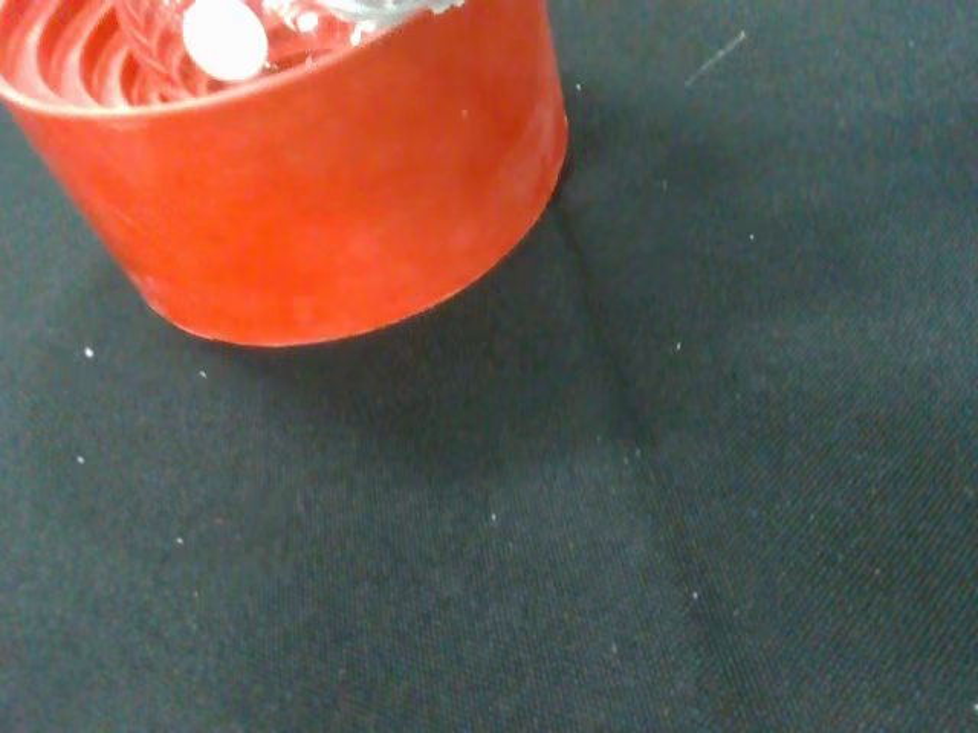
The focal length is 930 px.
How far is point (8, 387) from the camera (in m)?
0.172
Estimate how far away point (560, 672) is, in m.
0.115
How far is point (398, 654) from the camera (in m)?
0.121
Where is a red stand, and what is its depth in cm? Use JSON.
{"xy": [321, 184], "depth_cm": 13.8}
